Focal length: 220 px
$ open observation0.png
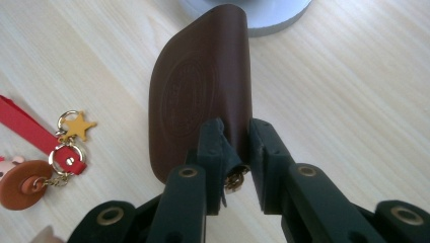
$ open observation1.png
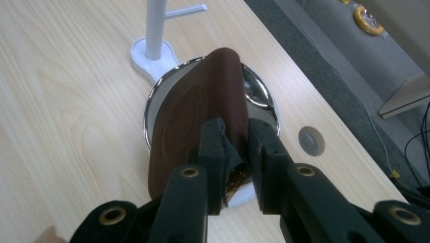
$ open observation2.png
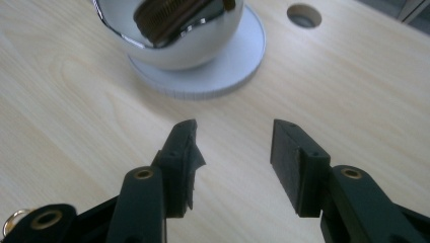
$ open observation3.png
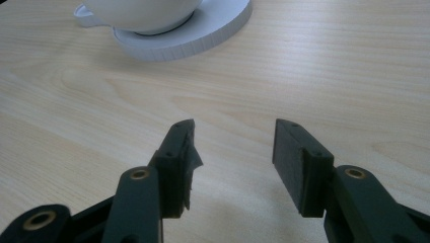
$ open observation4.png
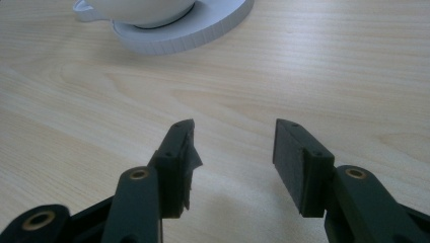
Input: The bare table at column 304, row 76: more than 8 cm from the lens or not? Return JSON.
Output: {"answer": true}
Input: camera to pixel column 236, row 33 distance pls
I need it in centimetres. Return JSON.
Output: {"answer_cm": 20.8}
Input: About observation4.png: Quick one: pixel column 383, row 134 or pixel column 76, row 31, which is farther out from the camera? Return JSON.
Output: {"answer": "pixel column 76, row 31"}
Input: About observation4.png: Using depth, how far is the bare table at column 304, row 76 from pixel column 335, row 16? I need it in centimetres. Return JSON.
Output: {"answer_cm": 7.9}
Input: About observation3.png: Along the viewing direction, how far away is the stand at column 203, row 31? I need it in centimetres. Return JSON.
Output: {"answer_cm": 20.9}
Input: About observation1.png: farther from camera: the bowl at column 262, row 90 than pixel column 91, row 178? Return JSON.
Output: {"answer": false}
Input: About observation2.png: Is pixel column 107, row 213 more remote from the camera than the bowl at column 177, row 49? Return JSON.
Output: {"answer": false}
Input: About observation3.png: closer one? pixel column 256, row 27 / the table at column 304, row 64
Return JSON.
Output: {"answer": "table at column 304, row 64"}
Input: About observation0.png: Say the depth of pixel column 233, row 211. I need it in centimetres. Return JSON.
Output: {"answer_cm": 19.2}
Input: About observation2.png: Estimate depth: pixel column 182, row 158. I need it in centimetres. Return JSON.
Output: {"answer_cm": 7.4}
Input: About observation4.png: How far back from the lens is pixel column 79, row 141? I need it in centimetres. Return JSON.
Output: {"answer_cm": 17.1}
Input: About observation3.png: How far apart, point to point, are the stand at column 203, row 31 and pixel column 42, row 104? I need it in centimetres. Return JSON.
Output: {"answer_cm": 17.6}
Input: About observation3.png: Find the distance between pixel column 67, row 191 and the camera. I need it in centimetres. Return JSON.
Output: {"answer_cm": 15.0}
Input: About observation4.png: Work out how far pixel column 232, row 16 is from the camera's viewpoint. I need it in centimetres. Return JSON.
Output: {"answer_cm": 20.7}
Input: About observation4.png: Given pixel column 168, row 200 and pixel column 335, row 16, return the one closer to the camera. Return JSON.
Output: {"answer": "pixel column 168, row 200"}
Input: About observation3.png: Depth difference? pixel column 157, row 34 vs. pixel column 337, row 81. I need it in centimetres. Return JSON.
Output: {"answer_cm": 6.3}
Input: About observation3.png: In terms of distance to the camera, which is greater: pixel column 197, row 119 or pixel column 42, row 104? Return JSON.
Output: {"answer": "pixel column 42, row 104"}
